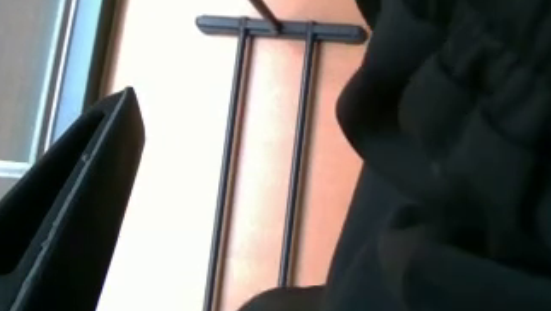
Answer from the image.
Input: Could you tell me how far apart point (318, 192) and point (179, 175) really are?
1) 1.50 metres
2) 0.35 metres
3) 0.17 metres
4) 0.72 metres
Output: 2) 0.35 metres
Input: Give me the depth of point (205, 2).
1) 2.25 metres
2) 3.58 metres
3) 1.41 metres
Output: 3) 1.41 metres
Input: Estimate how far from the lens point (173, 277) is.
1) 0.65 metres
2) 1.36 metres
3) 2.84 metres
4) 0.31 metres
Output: 2) 1.36 metres
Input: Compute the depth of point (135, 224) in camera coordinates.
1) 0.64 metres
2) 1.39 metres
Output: 2) 1.39 metres
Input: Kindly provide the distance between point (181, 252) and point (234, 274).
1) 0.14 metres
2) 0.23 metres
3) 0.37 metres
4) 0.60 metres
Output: 1) 0.14 metres
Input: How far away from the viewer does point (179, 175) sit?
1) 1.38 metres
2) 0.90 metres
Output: 1) 1.38 metres
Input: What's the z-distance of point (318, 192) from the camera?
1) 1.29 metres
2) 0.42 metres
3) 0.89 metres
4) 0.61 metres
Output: 1) 1.29 metres
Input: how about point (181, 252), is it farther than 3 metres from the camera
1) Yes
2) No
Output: 2) No
